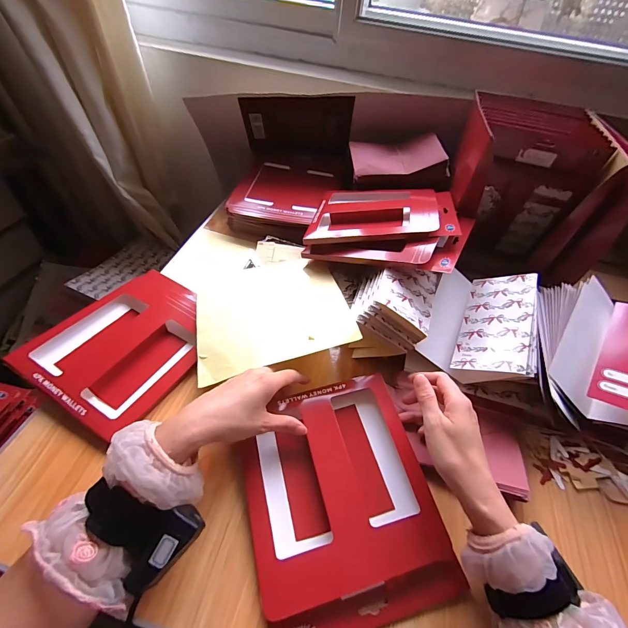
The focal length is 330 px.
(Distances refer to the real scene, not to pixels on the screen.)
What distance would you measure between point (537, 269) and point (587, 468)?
35.9 cm

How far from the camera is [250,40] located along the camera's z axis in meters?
0.742

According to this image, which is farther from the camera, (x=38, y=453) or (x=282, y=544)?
(x=38, y=453)

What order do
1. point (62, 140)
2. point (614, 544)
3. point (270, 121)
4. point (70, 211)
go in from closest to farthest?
point (614, 544), point (270, 121), point (62, 140), point (70, 211)

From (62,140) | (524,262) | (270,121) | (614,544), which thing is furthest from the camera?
(62,140)

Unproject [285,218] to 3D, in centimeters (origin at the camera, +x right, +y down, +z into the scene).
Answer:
(-5.4, -18.4, 64.0)

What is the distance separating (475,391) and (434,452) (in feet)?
0.544

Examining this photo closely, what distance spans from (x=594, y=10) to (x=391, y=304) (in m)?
1.244

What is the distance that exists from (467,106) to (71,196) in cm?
111.5

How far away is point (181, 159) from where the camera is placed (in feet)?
3.012

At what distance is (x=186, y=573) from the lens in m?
0.318

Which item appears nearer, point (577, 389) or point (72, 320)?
point (577, 389)

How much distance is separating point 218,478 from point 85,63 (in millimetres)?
836

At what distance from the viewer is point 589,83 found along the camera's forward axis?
0.658 meters

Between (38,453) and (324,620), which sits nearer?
(324,620)

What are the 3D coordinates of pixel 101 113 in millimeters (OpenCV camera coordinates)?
(-470, -444, 738)

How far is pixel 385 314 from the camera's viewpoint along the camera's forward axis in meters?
0.438

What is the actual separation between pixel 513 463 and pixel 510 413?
75mm

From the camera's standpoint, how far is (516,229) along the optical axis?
626mm

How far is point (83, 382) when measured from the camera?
0.416m

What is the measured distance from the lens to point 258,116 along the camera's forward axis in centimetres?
71.4

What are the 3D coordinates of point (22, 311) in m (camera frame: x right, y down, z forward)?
(-0.870, -0.007, 0.994)

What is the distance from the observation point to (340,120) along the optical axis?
0.712m
